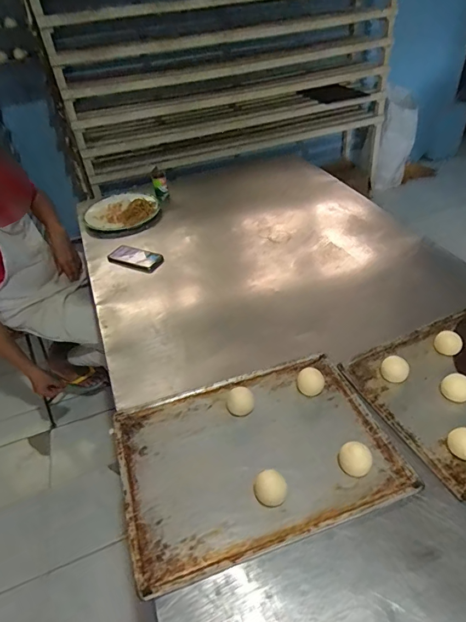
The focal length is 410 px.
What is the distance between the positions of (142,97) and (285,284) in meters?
2.037

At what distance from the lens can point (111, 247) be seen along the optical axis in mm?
1338

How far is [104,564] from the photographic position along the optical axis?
137.2 cm

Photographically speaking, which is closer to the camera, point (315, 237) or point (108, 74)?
point (315, 237)

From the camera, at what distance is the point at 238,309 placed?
1.040m

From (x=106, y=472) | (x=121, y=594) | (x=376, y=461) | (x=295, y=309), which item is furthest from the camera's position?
(x=106, y=472)

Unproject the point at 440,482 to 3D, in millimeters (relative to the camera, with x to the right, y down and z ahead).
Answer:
(334, 276, 663)

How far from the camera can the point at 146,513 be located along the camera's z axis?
25.35 inches

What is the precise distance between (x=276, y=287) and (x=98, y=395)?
1.258m

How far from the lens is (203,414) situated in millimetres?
796

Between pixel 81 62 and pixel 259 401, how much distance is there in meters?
2.302

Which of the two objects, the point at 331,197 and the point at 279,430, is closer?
the point at 279,430

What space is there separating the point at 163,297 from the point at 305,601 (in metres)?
0.823

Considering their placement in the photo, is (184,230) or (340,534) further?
(184,230)

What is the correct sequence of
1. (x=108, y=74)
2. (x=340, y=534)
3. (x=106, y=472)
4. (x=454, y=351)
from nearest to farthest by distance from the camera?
(x=340, y=534), (x=454, y=351), (x=106, y=472), (x=108, y=74)

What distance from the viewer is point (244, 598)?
552 mm

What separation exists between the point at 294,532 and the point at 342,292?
0.633 m

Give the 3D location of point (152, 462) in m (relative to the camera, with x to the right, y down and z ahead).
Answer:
(-0.141, 0.265, 0.724)

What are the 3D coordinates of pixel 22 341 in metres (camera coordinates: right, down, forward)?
(-0.867, 0.125, 1.697)

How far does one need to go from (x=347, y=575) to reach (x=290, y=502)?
12.1cm

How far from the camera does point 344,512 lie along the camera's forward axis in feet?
2.080

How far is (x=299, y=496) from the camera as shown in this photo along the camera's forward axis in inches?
25.67

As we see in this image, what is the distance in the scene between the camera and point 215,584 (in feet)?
1.857
